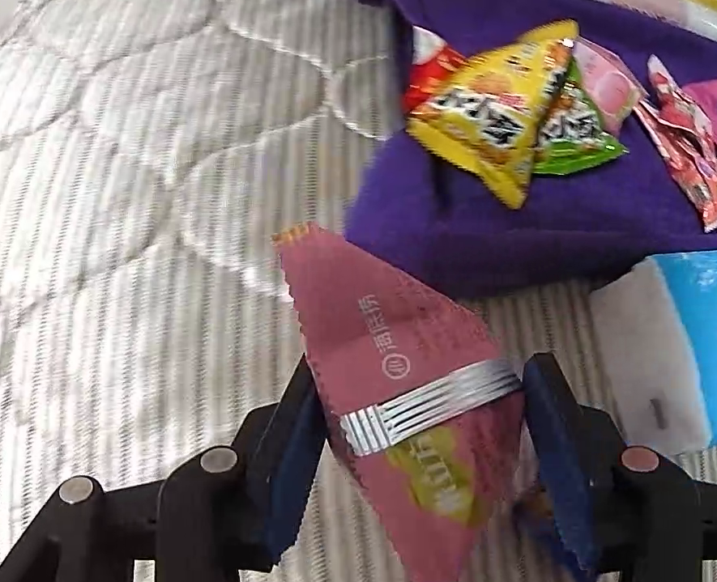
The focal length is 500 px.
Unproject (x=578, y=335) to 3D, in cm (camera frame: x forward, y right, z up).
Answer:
(22.4, 10.5, -2.3)

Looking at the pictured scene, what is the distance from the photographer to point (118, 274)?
0.208 metres

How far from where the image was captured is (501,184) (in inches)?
8.92

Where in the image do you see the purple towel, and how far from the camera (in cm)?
(517, 235), 19.6 cm

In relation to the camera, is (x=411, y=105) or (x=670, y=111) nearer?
(x=411, y=105)

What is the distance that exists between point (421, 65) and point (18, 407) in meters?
0.253

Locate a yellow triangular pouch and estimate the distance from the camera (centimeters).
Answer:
(484, 113), 20.0 centimeters

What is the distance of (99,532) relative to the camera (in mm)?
66

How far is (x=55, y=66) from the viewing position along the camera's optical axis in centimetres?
24.7

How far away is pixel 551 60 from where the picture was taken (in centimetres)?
18.9

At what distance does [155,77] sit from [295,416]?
239 millimetres

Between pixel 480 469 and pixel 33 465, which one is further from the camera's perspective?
pixel 33 465

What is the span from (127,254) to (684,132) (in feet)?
1.055

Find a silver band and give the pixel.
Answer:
(435, 402)

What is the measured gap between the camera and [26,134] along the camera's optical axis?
0.749ft

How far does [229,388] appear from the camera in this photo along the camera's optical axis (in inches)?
7.74

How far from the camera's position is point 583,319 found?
22.8 cm

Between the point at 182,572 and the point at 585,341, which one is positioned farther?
the point at 585,341

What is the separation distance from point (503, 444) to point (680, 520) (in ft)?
0.157

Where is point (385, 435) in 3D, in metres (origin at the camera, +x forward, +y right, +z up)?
(0.100, 0.005, -0.030)
